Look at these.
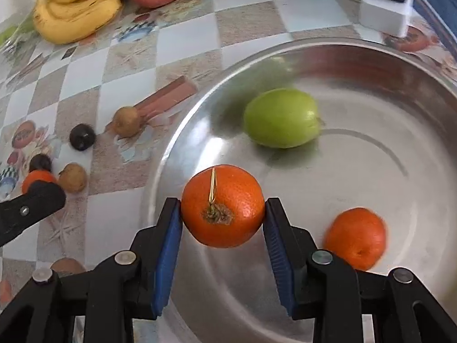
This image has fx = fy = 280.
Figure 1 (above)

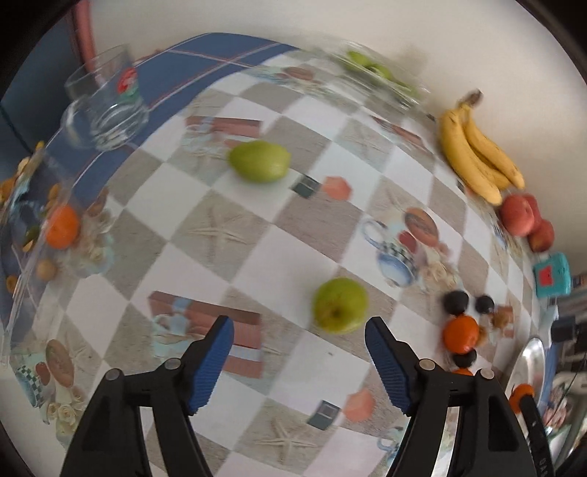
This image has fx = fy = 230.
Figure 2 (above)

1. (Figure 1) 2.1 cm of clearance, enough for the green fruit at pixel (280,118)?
No.
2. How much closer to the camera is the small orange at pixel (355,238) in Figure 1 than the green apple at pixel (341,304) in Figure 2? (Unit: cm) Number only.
3.0
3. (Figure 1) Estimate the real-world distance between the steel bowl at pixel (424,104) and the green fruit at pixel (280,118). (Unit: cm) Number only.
11.1
